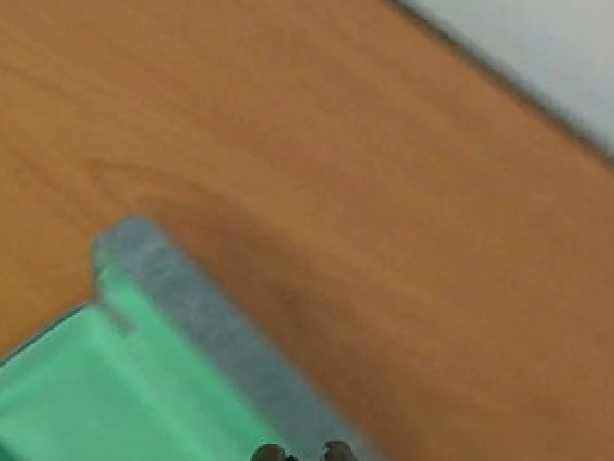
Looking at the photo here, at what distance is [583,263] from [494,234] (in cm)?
5.3

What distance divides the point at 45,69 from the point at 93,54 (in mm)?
24

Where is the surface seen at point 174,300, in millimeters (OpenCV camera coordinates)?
(-38, 20, 207)

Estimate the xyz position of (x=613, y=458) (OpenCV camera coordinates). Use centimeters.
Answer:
(13.9, 10.3, 33.0)

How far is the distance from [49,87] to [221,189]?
0.286 ft

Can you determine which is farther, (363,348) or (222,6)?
(222,6)

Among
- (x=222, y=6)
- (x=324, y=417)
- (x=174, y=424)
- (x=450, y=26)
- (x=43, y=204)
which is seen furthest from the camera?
(x=450, y=26)

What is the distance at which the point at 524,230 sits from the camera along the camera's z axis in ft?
1.227

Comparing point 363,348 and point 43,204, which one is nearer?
point 43,204

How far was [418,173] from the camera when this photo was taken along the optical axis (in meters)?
0.366

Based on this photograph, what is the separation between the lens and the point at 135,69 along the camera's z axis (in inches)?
13.16

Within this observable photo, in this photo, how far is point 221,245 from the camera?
30.9 cm

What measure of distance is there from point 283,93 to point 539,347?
0.173m

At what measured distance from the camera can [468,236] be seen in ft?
1.178

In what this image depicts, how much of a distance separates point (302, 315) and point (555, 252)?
14.8 cm

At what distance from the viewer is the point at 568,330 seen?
0.355 m

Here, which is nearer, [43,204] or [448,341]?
[43,204]

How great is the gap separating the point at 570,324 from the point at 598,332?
0.017 meters

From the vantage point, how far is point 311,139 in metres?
0.352

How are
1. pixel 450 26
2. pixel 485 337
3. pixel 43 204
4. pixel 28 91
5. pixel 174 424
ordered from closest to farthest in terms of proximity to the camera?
pixel 174 424 < pixel 43 204 < pixel 28 91 < pixel 485 337 < pixel 450 26

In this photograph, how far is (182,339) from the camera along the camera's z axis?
8.11 inches

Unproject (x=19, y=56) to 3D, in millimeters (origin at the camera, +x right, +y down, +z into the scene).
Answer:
(-127, -77, 315)

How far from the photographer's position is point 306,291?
12.32 inches
